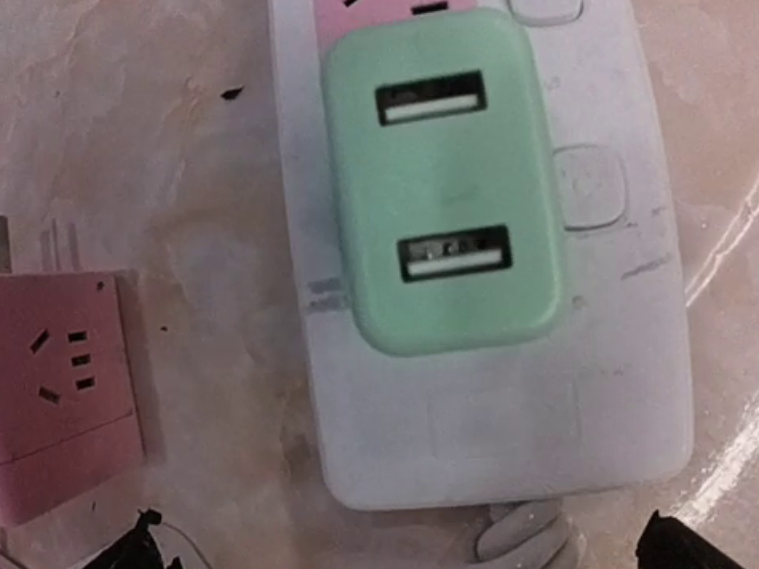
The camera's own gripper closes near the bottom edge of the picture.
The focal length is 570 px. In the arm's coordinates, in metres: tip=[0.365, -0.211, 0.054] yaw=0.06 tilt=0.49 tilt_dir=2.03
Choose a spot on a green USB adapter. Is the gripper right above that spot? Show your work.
Green USB adapter: pixel (451, 224)
Going straight down, the gripper lands at: (418, 522)
Error right in the picture ~ 0.013 m
Error up in the picture ~ 0.057 m
Picture right, in the arm's axes = (cos(yaw), sin(yaw)) = (cos(0.06), sin(0.06)) = (0.998, 0.060)
Picture up, in the arm's axes = (-sin(yaw), cos(yaw)) = (-0.060, 0.998)
Move = error right * picture right + error up * picture up = 0.013 * (0.998, 0.060) + 0.057 * (-0.060, 0.998) = (0.010, 0.058) m
Target = tip + move = (0.365, -0.211) + (0.010, 0.058) = (0.375, -0.153) m
Length of the move = sqrt(0.010**2 + 0.058**2) = 0.059 m
Lined up (within 0.02 m)? 0.059 >= 0.02, so no
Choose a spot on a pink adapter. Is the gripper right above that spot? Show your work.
Pink adapter: pixel (11, 416)
Going straight down, the gripper lands at: (418, 522)
Error right in the picture ~ -0.088 m
Error up in the picture ~ 0.022 m
Picture right, in the arm's axes = (cos(yaw), sin(yaw)) = (cos(0.06), sin(0.06)) = (0.998, 0.060)
Picture up, in the arm's axes = (-sin(yaw), cos(yaw)) = (-0.060, 0.998)
Move = error right * picture right + error up * picture up = -0.088 * (0.998, 0.060) + 0.022 * (-0.060, 0.998) = (-0.089, 0.017) m
Target = tip + move = (0.365, -0.211) + (-0.089, 0.017) = (0.276, -0.194) m
Length of the move = sqrt((-0.089)**2 + 0.017**2) = 0.091 m
Lined up (within 0.02 m)? 0.091 >= 0.02, so no
